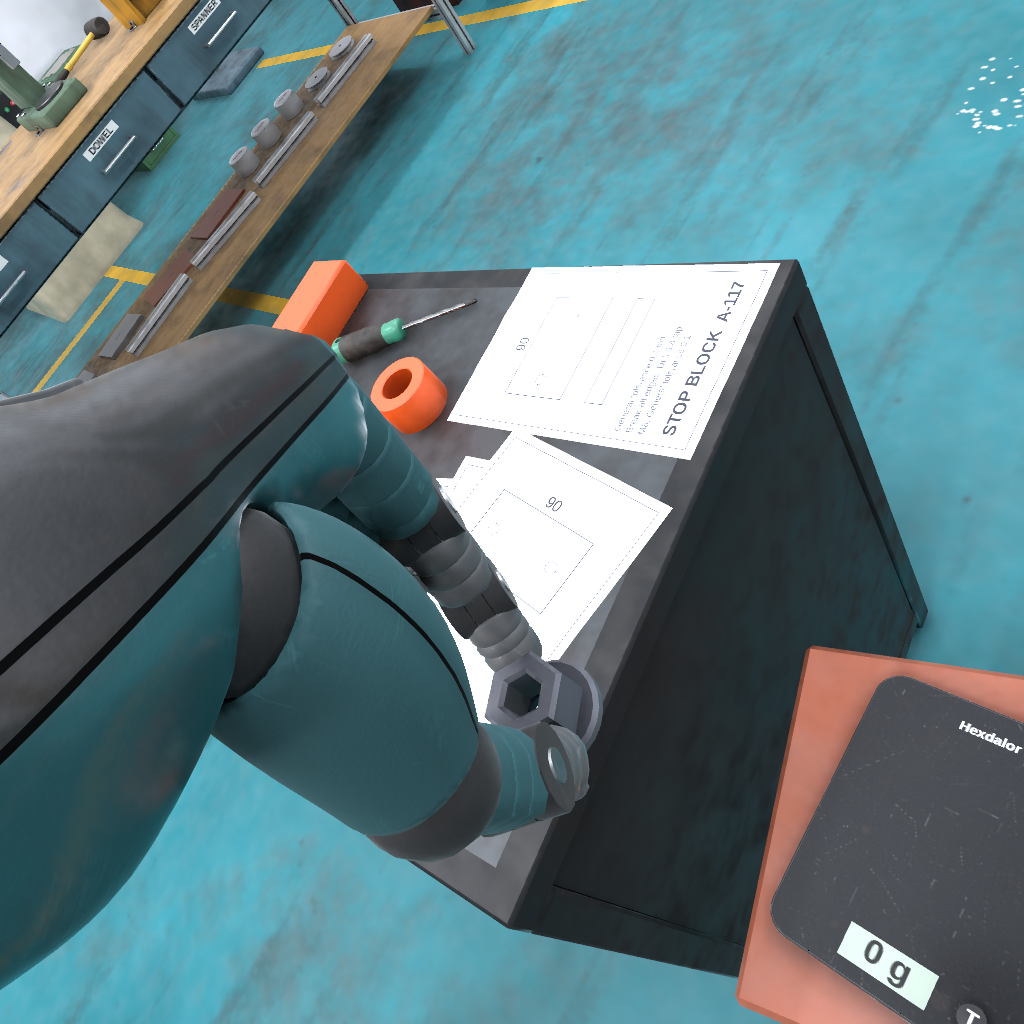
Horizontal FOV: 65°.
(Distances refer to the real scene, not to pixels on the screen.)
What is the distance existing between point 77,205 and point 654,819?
2506mm

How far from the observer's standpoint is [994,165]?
1.65 meters

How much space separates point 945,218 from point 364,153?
2.37m

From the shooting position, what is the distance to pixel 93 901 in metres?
0.07

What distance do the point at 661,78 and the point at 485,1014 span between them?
8.020ft

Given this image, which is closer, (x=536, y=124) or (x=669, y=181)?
(x=669, y=181)

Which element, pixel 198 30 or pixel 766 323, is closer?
pixel 766 323

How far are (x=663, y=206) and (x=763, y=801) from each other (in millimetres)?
1673

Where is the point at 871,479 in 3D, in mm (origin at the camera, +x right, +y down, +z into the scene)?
(432, -39, 973)

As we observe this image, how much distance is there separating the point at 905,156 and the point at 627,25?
1.32m

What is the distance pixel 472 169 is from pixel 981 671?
99.83 inches

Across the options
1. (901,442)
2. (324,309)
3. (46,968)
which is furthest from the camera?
(46,968)

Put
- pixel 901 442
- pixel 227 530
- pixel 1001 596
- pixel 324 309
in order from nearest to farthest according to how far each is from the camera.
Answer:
pixel 227 530, pixel 324 309, pixel 1001 596, pixel 901 442

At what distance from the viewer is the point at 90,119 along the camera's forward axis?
7.733ft

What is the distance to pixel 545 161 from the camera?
8.332 ft

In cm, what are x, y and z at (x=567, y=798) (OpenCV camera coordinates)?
(1.0, 5.2, 14.8)

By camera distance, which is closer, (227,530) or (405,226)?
(227,530)

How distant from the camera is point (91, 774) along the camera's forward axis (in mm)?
61

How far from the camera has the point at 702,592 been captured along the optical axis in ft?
2.30

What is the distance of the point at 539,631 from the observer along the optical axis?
66.8 centimetres

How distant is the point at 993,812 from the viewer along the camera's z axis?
567 mm

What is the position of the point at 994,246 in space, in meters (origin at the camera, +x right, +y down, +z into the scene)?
(0.926, -0.509, 1.553)

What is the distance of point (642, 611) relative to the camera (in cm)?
62.8
